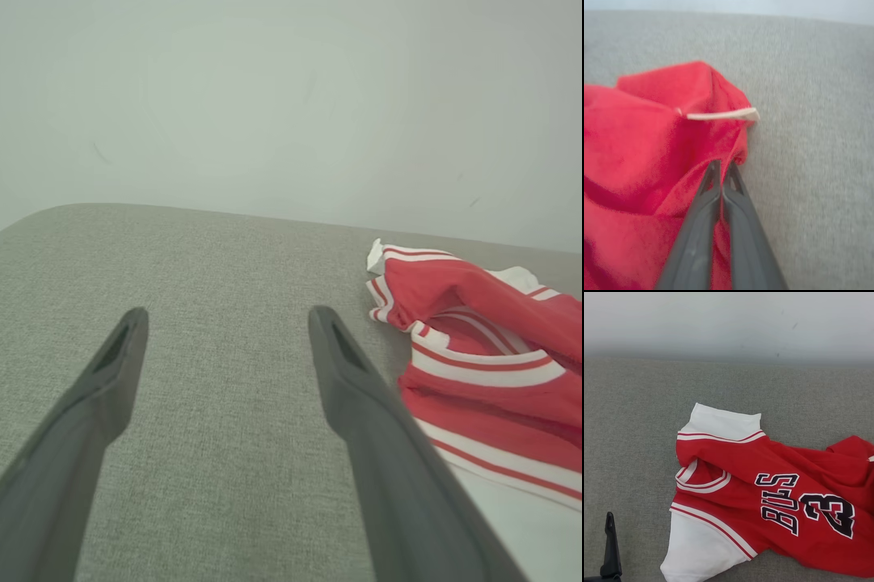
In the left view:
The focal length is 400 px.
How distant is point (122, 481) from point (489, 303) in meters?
0.24

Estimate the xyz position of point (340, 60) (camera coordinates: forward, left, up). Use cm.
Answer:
(54.8, -6.3, 30.8)

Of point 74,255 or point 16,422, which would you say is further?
point 74,255

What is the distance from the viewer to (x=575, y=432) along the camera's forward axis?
8.76 inches

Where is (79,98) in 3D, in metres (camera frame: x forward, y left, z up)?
(0.554, 0.317, 0.293)

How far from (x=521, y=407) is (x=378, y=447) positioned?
18.2 cm

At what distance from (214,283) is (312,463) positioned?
0.551 ft

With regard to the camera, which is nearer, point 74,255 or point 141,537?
point 141,537

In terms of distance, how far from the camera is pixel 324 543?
0.17m

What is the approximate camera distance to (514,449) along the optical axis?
0.698 ft

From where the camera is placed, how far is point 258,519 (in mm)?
174

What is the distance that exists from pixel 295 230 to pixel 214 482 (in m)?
0.30

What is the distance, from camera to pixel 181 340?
0.837 feet

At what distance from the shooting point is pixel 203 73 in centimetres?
54.7

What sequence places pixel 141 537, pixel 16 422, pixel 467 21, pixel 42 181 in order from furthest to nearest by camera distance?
1. pixel 42 181
2. pixel 467 21
3. pixel 16 422
4. pixel 141 537

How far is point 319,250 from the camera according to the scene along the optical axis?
39.1cm

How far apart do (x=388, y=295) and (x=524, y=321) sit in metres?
0.08

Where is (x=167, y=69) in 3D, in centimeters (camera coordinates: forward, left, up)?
(54.4, 17.4, 31.5)

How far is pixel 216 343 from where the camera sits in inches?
10.06

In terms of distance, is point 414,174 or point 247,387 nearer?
point 247,387

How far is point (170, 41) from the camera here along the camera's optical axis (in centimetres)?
52.8

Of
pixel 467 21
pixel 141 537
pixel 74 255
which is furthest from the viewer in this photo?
pixel 467 21

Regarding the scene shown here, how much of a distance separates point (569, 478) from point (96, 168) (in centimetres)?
66.7
